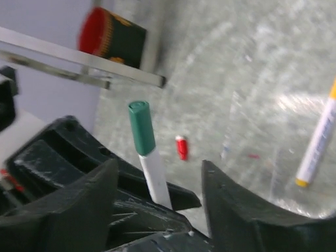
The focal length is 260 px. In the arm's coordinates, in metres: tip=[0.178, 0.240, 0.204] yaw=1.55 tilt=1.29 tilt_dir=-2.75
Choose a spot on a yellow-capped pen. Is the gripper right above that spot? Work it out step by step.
Yellow-capped pen: at (325, 126)
Where the gripper would land: (319, 176)
Offset right in the picture ≈ 0.015 m
Offset up in the picture ≈ 0.046 m
Picture right, in the arm's axes = (cos(yaw), sin(yaw)) = (cos(1.55), sin(1.55)) = (0.021, 1.000)
Picture up, in the arm's axes = (-sin(yaw), cos(yaw)) = (-1.000, 0.021)
Move = offset right × picture right + offset up × picture up = 0.015 × (0.021, 1.000) + 0.046 × (-1.000, 0.021) = (-0.046, 0.016) m
Target = tip + move = (0.178, 0.240) + (-0.046, 0.016) = (0.132, 0.256) m
Distance to move = √((-0.046)² + 0.016²) = 0.049 m
Lined up (within 0.02 m)? 0.049 ≥ 0.02, so no
